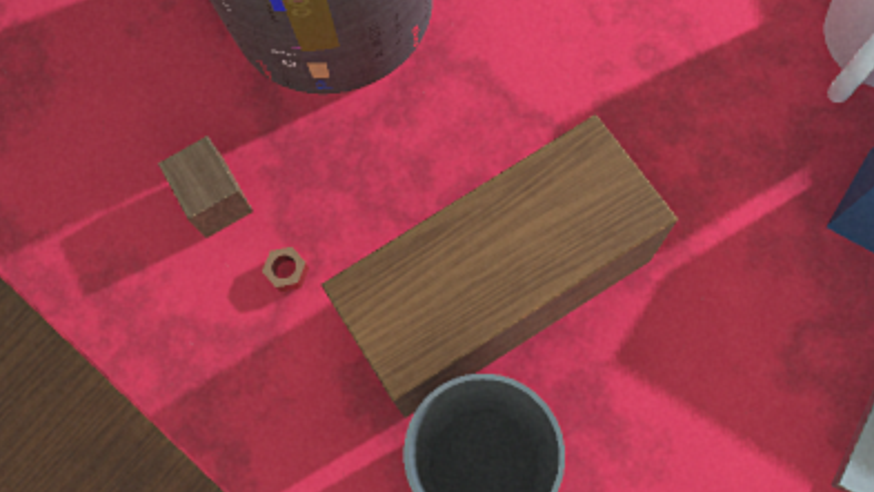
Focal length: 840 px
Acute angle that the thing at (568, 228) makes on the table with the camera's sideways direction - 33°
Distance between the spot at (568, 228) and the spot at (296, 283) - 14 centimeters
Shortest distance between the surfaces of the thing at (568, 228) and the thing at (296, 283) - 3 centimeters
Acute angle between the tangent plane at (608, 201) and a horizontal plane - 0°
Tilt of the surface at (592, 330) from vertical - 90°
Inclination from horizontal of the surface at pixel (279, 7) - 89°
